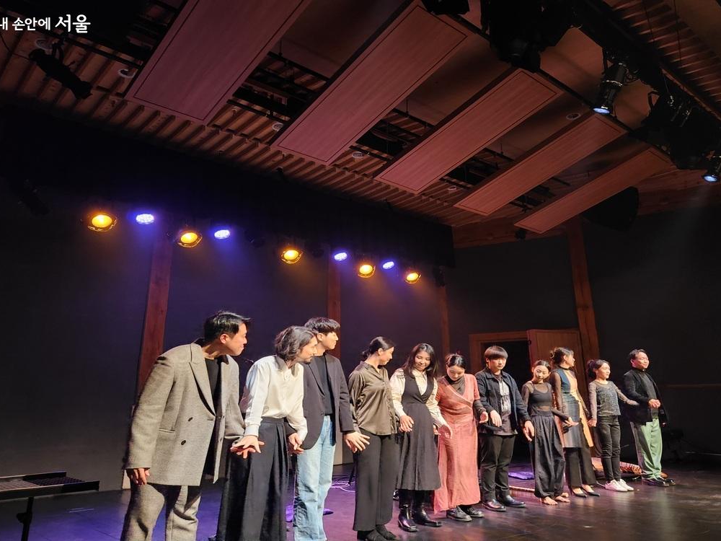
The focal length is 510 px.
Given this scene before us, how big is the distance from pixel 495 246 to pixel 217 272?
4712mm

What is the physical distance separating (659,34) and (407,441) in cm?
401

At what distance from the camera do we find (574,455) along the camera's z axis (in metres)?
4.93

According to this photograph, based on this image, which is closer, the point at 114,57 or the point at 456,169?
the point at 114,57

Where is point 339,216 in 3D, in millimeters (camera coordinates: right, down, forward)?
(-288, -768, 7350)

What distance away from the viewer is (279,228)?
6.74 m

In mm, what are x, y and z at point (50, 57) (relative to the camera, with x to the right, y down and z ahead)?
(-2475, -1706, 4215)

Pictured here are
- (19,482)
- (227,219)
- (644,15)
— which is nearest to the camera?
(19,482)

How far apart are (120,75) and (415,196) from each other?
4.15 metres

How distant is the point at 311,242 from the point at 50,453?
3960 mm

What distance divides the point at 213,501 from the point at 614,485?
3.94 m

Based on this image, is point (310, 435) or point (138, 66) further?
point (138, 66)

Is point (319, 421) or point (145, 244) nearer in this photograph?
point (319, 421)

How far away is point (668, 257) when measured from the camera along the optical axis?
7.60 meters

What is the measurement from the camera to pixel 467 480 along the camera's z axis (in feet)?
13.6

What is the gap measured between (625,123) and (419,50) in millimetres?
3368

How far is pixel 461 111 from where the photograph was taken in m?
5.01

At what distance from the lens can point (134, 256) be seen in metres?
6.19

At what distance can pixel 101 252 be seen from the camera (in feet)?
19.6

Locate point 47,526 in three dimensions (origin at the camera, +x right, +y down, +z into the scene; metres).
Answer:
(-2.36, 1.94, 3.98)

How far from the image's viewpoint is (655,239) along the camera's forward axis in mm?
7752

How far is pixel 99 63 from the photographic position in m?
4.63

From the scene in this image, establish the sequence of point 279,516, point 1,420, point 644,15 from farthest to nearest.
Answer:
point 1,420 > point 644,15 > point 279,516
